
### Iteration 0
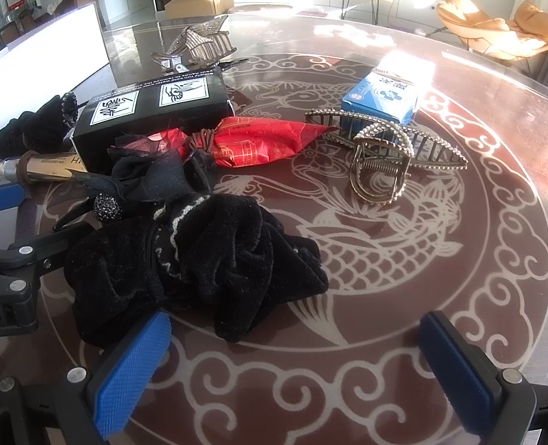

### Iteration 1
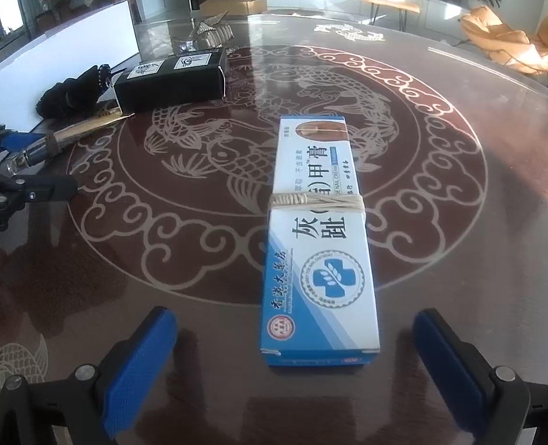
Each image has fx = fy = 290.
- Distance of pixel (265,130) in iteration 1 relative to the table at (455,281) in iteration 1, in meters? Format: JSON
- {"result_m": 0.160}

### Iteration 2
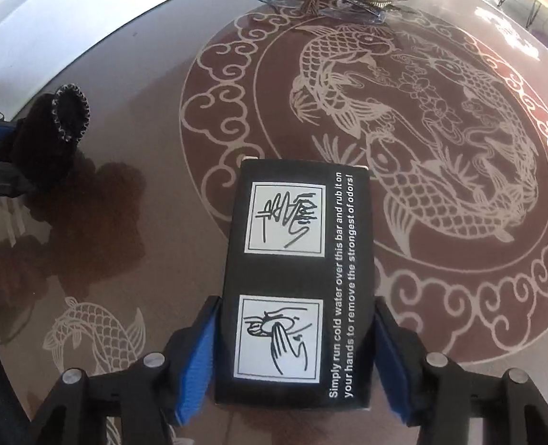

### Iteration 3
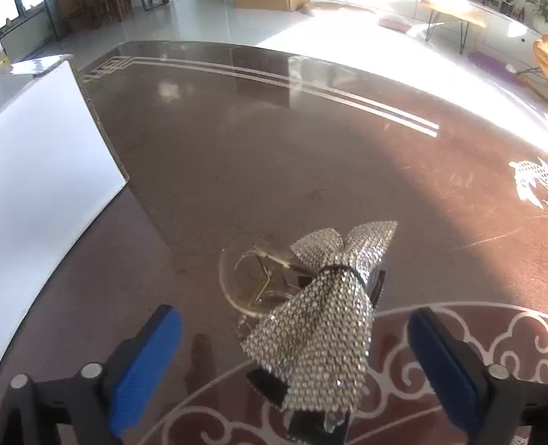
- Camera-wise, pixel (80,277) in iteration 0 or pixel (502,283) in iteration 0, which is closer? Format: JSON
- {"result": "pixel (80,277) in iteration 0"}
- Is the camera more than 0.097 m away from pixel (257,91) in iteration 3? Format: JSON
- {"result": true}
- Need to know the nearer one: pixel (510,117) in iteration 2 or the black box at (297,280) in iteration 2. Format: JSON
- {"result": "black box at (297,280) in iteration 2"}
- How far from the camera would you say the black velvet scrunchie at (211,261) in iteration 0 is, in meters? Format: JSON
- {"result_m": 0.096}
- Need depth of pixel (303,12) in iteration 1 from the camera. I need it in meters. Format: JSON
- {"result_m": 2.272}
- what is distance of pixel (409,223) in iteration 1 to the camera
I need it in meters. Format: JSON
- {"result_m": 0.149}
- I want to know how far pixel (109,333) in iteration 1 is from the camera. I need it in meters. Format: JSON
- {"result_m": 0.120}
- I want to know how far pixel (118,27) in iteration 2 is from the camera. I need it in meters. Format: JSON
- {"result_m": 0.241}
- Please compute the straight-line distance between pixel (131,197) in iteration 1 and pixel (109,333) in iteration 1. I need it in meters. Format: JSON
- {"result_m": 0.089}
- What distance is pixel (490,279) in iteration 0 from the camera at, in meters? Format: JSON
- {"result_m": 0.114}
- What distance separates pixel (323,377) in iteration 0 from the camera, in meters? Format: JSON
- {"result_m": 0.097}
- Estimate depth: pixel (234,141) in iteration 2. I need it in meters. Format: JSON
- {"result_m": 0.174}
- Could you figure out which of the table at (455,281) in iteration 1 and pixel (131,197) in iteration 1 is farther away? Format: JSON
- {"result": "pixel (131,197) in iteration 1"}
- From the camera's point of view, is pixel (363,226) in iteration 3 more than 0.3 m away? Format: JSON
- {"result": false}
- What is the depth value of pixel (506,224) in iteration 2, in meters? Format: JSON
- {"result_m": 0.148}
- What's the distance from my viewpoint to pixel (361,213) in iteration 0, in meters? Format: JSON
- {"result_m": 0.143}
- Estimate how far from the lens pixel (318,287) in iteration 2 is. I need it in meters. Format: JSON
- {"result_m": 0.109}
